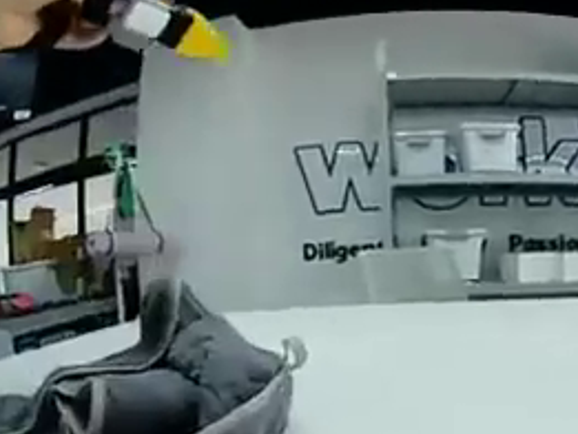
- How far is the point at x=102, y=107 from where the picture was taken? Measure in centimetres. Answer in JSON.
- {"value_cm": 391.3}
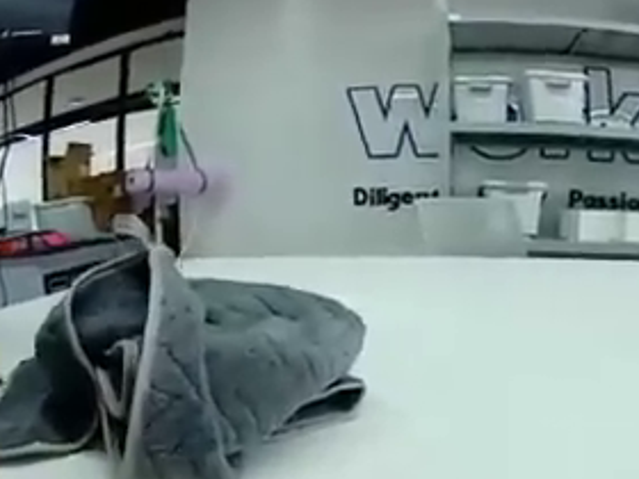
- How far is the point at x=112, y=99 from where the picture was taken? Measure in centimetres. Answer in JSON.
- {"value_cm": 384.1}
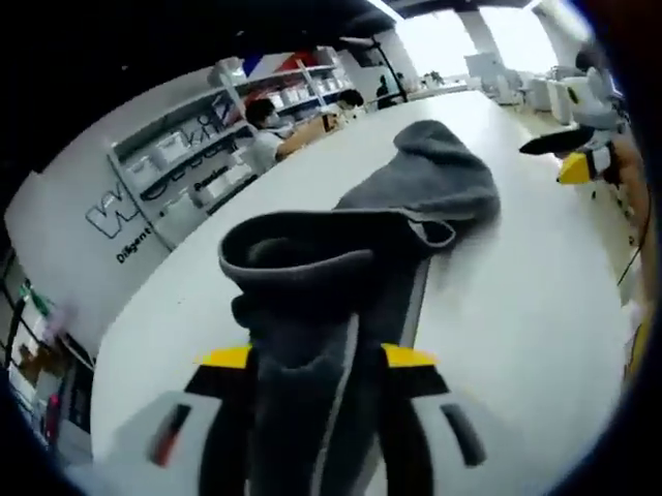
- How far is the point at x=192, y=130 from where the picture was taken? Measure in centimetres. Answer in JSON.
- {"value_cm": 210.3}
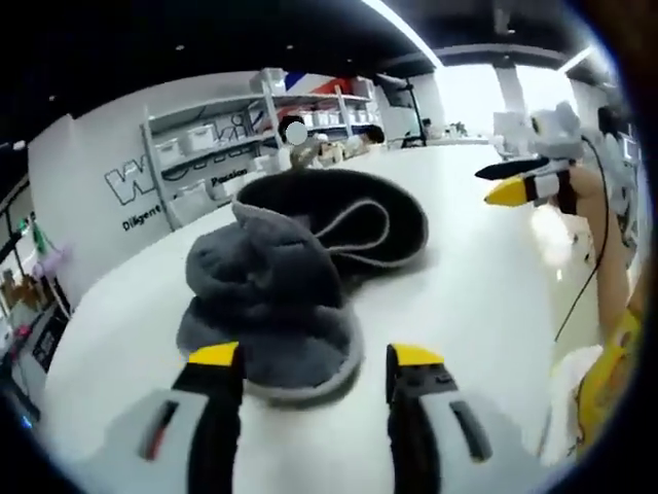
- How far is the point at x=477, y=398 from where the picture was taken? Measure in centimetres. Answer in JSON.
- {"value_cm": 7.5}
